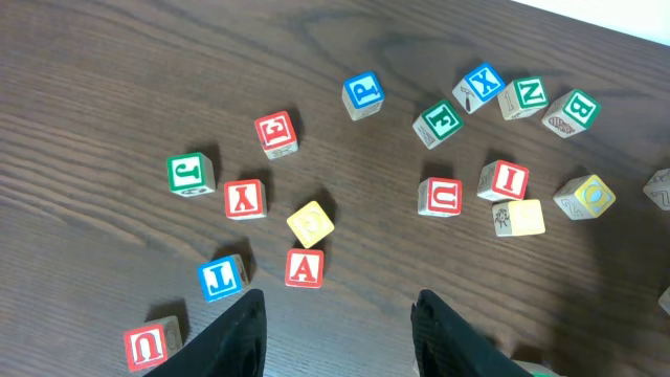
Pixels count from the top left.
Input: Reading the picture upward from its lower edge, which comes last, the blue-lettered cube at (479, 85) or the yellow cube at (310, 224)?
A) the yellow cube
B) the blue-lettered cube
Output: B) the blue-lettered cube
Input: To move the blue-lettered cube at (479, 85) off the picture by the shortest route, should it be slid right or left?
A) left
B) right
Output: B) right
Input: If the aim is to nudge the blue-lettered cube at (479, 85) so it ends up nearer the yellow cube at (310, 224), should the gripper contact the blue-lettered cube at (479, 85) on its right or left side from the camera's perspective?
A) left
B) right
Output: B) right
